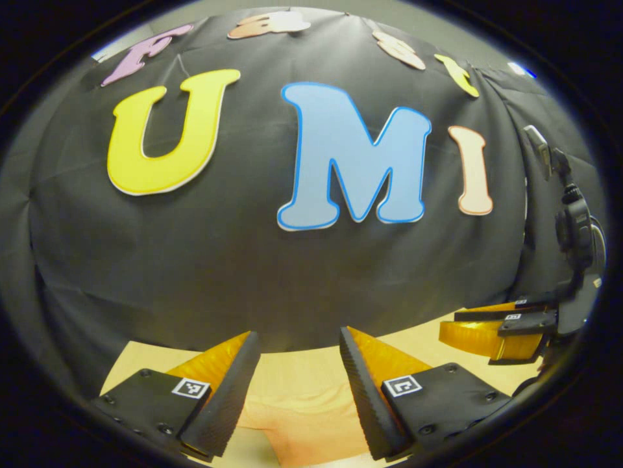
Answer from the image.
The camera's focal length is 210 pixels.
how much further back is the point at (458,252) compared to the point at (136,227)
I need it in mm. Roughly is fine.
192
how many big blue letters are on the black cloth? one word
one
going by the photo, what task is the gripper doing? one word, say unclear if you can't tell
unclear
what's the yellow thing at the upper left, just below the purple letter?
a letter U cutout
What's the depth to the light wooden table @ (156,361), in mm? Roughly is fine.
335
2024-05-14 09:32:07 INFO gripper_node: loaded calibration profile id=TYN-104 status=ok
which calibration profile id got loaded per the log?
TYN-104
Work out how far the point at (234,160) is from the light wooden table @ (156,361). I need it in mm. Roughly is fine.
612
